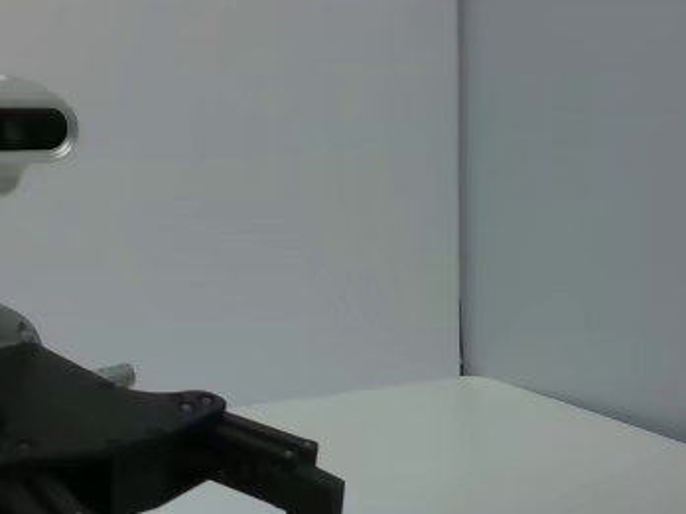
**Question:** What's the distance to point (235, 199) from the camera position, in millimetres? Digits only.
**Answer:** 898

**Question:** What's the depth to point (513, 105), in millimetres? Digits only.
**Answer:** 924

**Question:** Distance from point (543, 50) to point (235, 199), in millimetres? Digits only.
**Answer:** 253

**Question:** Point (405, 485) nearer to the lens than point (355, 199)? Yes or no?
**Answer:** Yes.

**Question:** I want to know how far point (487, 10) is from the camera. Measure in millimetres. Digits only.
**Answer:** 940

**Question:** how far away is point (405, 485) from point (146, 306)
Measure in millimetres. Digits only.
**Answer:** 262

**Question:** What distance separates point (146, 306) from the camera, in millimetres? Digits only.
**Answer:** 877

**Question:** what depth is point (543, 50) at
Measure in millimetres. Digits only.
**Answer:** 890

